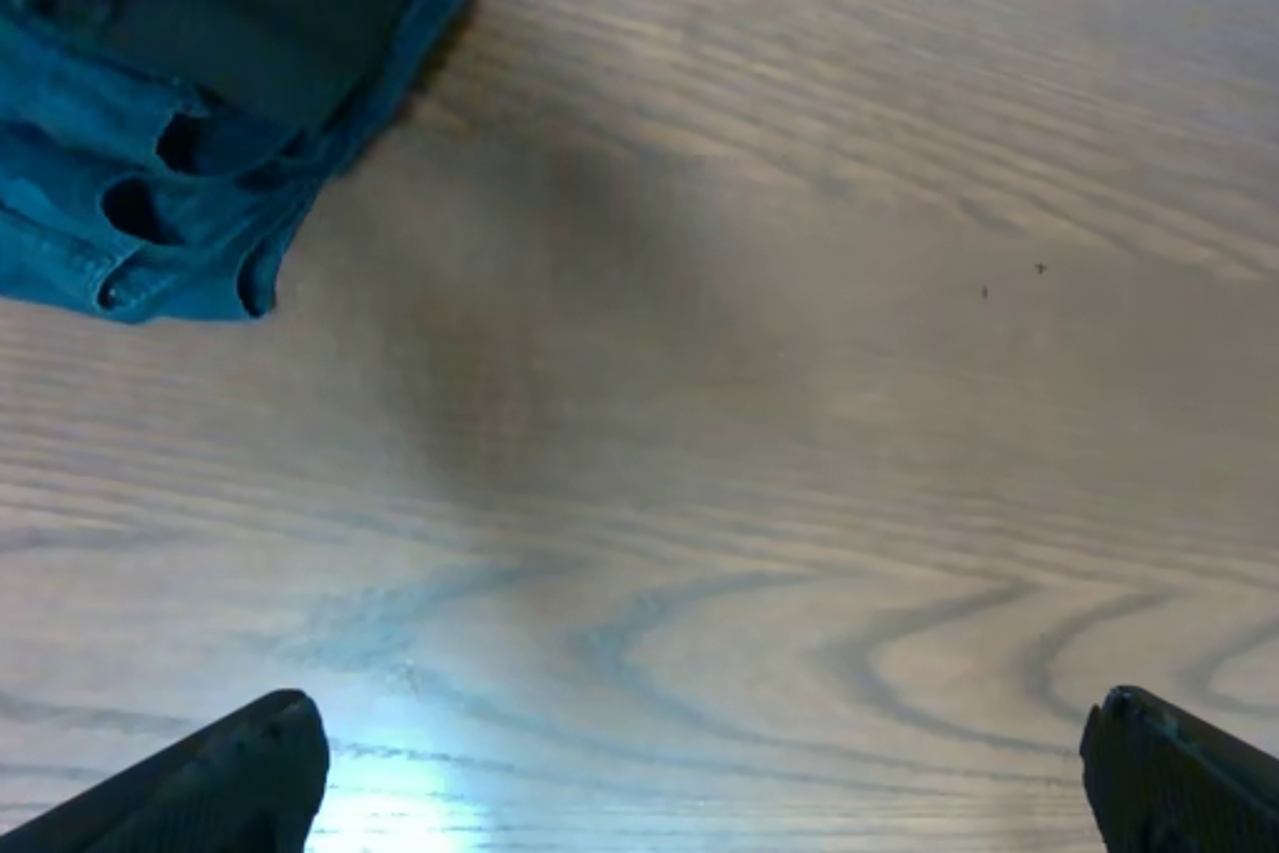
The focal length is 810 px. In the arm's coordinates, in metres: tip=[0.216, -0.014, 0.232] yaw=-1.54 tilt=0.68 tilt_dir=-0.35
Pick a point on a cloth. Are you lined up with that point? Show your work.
Cloth: pixel (113, 195)
Going straight down, the gripper lands at: (533, 623)
Gap right in the picture ~ -0.147 m
Gap up in the picture ~ 0.143 m
Picture right, in the arm's axes = (cos(yaw), sin(yaw)) = (cos(-1.54), sin(-1.54)) = (0.031, -1.000)
Picture up, in the arm's axes = (-sin(yaw), cos(yaw)) = (1.000, 0.031)
Move = gap right * picture right + gap up * picture up = -0.147 * (0.031, -1.000) + 0.143 * (1.000, 0.031) = (0.138, 0.151) m
New position = tip + move = (0.216, -0.014) + (0.138, 0.151) = (0.354, 0.137) m
Distance to move = sqrt(0.138**2 + 0.151**2) = 0.205 m
Lined up (within 0.02 m)? 0.205 >= 0.02, so no
